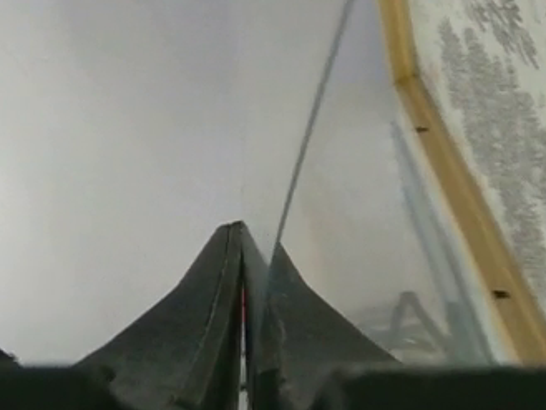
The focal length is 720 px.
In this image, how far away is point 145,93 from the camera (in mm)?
658

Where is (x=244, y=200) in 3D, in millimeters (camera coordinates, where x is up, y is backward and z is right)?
(6, -758, -31)

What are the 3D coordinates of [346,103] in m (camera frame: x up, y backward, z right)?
(0.099, -0.699, 0.070)

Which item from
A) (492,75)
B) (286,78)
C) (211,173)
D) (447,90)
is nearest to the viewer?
(492,75)

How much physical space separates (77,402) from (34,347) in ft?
2.999

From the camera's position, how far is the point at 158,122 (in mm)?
681

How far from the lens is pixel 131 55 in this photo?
62.9 centimetres

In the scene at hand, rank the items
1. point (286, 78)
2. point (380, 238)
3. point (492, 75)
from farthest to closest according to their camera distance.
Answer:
point (380, 238)
point (286, 78)
point (492, 75)

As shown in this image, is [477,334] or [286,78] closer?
[477,334]

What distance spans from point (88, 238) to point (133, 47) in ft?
0.794

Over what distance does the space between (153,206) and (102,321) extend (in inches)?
7.71

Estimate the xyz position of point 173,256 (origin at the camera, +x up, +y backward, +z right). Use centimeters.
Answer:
(-5.6, -80.4, -11.2)

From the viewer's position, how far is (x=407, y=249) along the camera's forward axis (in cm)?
82.5

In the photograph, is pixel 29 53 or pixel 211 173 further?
pixel 211 173

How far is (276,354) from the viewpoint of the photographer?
3.23 inches

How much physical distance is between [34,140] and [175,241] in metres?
0.192

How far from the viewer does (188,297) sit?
0.102m

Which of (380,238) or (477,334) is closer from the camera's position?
(477,334)

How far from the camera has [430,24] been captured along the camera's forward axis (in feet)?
1.235

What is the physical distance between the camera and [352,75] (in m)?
0.675

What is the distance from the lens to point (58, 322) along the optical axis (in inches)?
33.87

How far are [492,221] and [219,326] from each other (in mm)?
284

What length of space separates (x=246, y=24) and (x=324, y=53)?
0.257 feet
